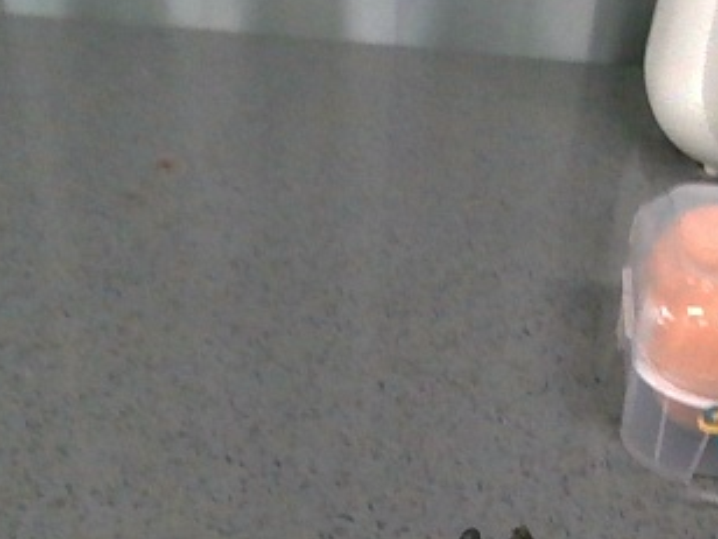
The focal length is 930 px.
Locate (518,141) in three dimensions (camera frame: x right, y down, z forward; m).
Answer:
(0.098, -0.077, 0.574)

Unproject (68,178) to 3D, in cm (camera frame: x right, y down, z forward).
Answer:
(-15.0, -4.6, 49.5)

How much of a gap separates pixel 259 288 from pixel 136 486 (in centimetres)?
13.1

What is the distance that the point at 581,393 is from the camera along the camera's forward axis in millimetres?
331

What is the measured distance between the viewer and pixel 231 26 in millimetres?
781

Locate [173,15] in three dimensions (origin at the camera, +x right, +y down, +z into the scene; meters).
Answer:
(-0.149, -0.204, 0.785)

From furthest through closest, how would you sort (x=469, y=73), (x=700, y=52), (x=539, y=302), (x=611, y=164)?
1. (x=469, y=73)
2. (x=611, y=164)
3. (x=700, y=52)
4. (x=539, y=302)

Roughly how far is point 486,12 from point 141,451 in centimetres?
54.4

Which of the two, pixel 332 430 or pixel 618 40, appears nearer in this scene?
pixel 332 430

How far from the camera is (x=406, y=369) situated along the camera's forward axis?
0.342m

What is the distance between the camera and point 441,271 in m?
0.414

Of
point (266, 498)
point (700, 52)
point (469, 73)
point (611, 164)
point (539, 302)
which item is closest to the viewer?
point (266, 498)

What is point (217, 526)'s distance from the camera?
26.6 cm

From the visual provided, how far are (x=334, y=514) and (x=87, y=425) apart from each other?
0.303 feet

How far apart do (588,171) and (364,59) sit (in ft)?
0.830

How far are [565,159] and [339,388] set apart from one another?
27.2 cm

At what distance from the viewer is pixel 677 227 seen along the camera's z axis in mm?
315

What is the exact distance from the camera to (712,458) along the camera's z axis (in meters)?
0.282

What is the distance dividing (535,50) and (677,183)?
26.4cm

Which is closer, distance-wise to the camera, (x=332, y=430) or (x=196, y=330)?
(x=332, y=430)

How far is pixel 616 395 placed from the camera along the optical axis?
1.089 feet

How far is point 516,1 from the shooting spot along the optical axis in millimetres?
738

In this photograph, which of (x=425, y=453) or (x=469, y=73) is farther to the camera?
(x=469, y=73)
